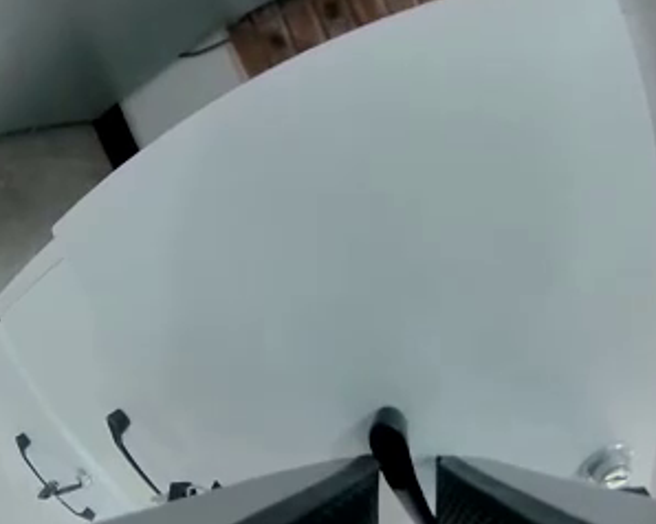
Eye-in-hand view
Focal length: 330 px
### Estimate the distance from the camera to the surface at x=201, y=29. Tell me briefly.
About 55.3 cm from the camera.

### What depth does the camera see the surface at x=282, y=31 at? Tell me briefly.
Roughly 60.8 cm.

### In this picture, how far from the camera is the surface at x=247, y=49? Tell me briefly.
It's 63.4 cm away.

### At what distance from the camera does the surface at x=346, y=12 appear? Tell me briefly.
Maybe 56.9 cm.

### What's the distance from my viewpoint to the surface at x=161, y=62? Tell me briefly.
About 60.4 cm.

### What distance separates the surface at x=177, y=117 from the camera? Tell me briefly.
The surface at x=177, y=117 sits about 67.1 cm away.

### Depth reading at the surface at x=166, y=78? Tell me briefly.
I'd say 64.7 cm.

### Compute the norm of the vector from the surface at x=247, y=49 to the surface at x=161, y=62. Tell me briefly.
roughly 17.0 cm

